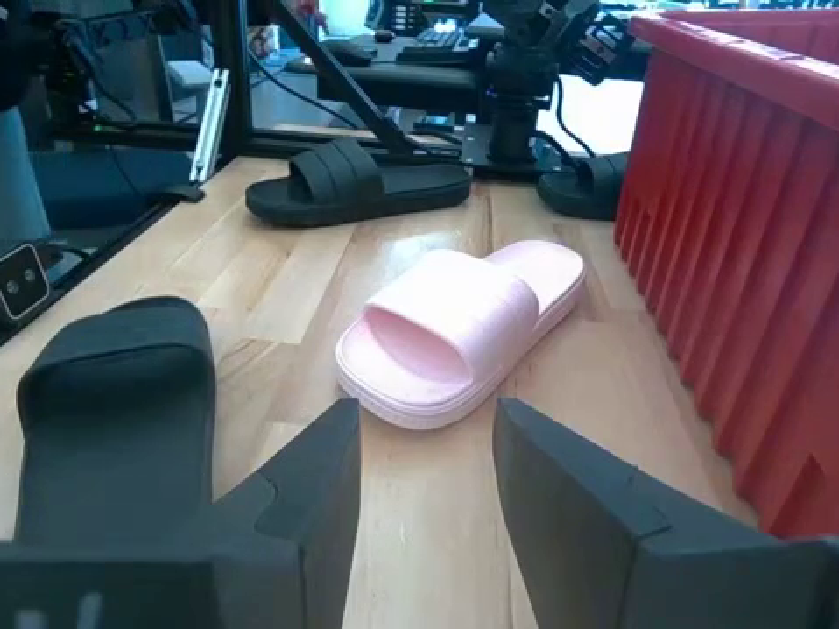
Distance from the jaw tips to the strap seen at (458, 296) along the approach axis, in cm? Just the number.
23.8

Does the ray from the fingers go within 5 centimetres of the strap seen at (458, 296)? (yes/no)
No

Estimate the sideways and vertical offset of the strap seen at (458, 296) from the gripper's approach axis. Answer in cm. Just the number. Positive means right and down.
[3.7, 5.5]

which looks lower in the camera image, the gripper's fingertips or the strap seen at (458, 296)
The gripper's fingertips

